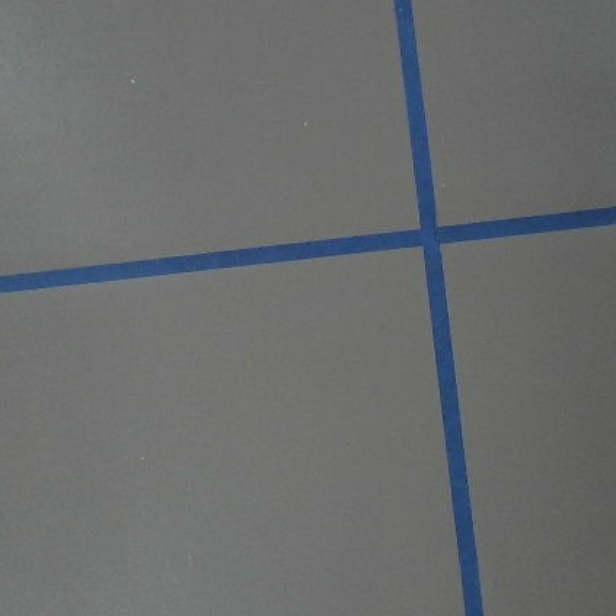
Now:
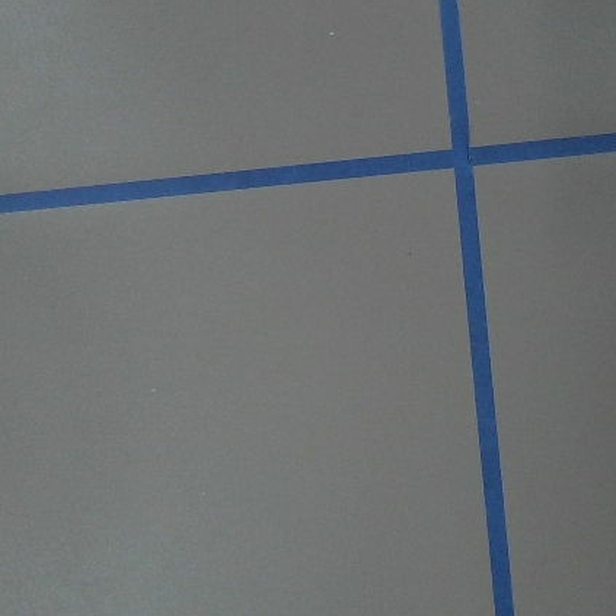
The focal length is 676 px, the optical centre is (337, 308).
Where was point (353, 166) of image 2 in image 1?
[327, 246]
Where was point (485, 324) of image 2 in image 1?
[455, 393]
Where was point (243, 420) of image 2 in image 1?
[226, 488]
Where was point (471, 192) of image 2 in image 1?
[439, 269]
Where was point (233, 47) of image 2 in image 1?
[214, 136]
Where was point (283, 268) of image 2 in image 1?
[262, 343]
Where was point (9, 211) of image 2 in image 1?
[4, 292]
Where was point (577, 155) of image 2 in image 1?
[539, 232]
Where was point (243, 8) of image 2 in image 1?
[223, 99]
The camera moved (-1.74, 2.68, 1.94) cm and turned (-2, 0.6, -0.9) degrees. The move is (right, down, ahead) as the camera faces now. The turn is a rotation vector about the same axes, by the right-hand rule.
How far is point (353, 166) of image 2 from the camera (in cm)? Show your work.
Same point in image 1: (327, 246)
Lens distortion: small
Corrected for the turn = (327, 246) rotated by (2, -0.6, 0.9) degrees = (321, 222)
Disparity in y = 222 - 166 = 56 px
Pixels from centre = 222 - 308 = -86 px
Depth = (focal length * move down - pixels from centre * move ahead) / disparity = (676 * 2.68 - (-86) * 1.94) / 56 = (1811.68 - (-166.84)) / 56 = 1978.52 / 56 = 35.3 cm
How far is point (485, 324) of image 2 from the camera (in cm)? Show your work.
Same point in image 1: (455, 393)
Lens distortion: small
Corrected for the turn = (455, 393) rotated by (2, -0.6, 0.9) degrees = (446, 371)
Disparity in y = 371 - 324 = 47 px
Pixels from centre = 371 - 308 = 63 px
Depth = (focal length * move down - pixels from centre * move ahead) / disparity = (676 * 2.68 - 63 * 1.94) / 47 = (1811.68 - 122.22) / 47 = 1689.46 / 47 = 35.9 cm
